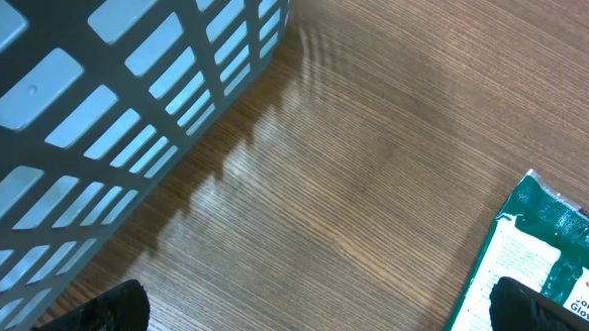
Measured against the claw, the green packet at pixel (x=552, y=247) lies right.
Moving straight along its axis, the tool tip reaches the level of the green packet at pixel (x=552, y=247) after 13.8 cm.
